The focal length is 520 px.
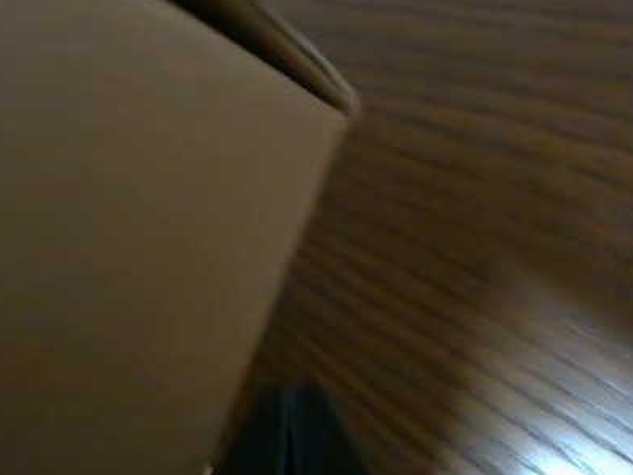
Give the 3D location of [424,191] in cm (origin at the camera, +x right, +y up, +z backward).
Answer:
(2.6, 1.1, -12.6)

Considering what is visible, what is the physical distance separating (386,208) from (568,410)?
6.0 centimetres

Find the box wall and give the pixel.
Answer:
[74,263]

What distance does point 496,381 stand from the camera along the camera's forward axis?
0.384 feet

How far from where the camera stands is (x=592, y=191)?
103 mm

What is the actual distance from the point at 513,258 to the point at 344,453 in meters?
0.063

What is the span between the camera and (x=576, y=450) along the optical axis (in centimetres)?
10.7

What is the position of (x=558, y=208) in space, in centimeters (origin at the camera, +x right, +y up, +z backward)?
(4.9, 0.6, -10.7)

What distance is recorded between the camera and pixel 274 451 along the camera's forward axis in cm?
7.2

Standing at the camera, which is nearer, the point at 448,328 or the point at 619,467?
the point at 619,467

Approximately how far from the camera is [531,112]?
0.358 ft

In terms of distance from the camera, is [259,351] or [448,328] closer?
[448,328]

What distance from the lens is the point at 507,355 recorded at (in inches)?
4.53

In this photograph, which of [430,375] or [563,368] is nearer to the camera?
[563,368]

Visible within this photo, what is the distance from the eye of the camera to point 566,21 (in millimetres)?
104

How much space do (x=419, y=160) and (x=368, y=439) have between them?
0.075 meters

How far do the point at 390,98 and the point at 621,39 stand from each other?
0.166 feet

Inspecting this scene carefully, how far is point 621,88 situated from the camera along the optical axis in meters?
0.098
